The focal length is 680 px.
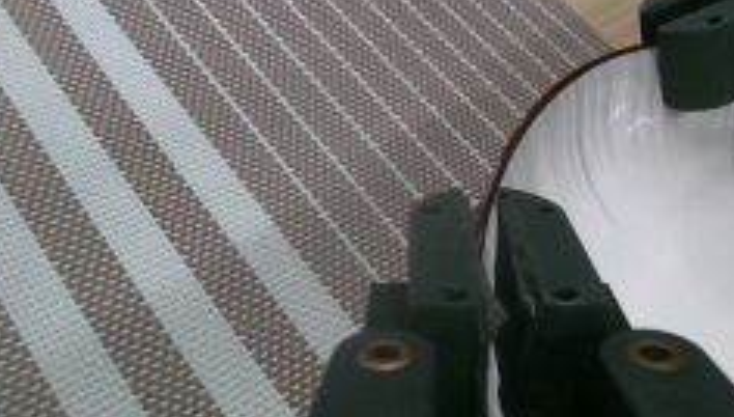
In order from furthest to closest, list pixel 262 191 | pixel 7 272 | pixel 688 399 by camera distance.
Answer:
pixel 262 191, pixel 7 272, pixel 688 399

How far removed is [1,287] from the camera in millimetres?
139

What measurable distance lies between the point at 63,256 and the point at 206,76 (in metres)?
0.06

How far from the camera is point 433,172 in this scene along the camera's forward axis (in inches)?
7.31

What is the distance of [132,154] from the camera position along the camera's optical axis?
0.542 ft

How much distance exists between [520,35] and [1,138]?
162 mm

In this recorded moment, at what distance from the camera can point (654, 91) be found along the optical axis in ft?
0.54

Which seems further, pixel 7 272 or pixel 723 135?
pixel 723 135

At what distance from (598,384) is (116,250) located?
113mm

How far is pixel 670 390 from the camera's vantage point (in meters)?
0.06

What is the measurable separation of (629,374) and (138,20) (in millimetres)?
170

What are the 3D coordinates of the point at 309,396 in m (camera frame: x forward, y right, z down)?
(0.141, -0.012, 0.039)

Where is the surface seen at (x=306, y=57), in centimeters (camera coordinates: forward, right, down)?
(20.0, -1.7, -4.4)

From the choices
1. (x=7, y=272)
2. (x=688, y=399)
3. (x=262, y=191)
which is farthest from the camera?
(x=262, y=191)

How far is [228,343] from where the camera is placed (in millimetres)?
143

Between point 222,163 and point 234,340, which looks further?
point 222,163

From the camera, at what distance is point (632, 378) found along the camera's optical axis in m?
0.06

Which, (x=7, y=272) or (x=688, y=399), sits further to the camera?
(x=7, y=272)

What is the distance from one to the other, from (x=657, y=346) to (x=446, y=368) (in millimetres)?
23

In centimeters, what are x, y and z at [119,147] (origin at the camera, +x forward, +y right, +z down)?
(16.5, -5.9, -1.5)

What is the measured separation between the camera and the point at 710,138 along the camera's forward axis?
0.572 ft

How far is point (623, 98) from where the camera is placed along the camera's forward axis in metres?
0.16

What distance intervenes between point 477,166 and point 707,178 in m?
0.06
